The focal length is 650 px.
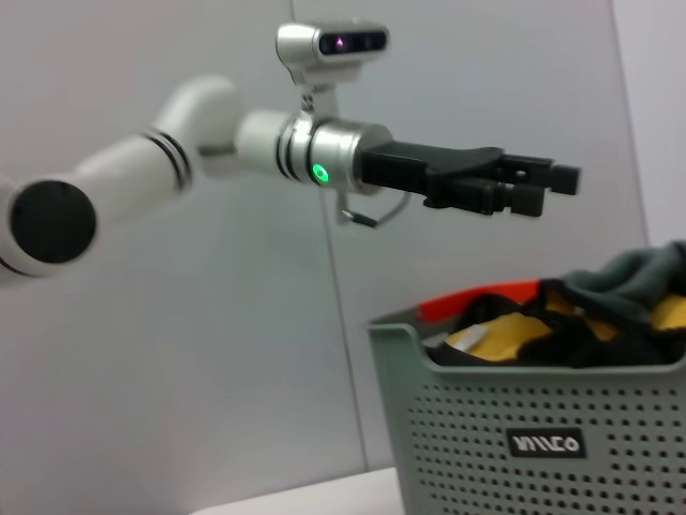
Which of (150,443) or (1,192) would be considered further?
(150,443)

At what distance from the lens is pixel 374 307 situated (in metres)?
0.750

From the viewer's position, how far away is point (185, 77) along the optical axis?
2.312 ft

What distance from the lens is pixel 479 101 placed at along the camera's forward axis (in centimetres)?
75.7

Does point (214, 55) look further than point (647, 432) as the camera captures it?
Yes

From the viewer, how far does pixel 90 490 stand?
2.306ft

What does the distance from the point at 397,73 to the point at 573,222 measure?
275 millimetres

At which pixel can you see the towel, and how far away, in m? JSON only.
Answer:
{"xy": [495, 336], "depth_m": 0.548}

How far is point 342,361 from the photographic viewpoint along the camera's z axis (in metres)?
0.747

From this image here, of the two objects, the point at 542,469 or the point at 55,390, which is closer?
the point at 542,469

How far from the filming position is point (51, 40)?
681 millimetres

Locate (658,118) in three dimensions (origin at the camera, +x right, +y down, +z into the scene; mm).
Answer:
(348, -159, 740)

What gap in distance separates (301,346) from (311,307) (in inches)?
1.78

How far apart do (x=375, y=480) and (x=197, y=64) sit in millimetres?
494

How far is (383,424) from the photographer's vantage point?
2.481 feet

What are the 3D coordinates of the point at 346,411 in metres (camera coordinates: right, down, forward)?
(-0.004, 0.175, 0.751)

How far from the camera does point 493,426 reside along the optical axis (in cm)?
47.9

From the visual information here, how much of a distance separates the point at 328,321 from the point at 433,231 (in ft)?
0.528
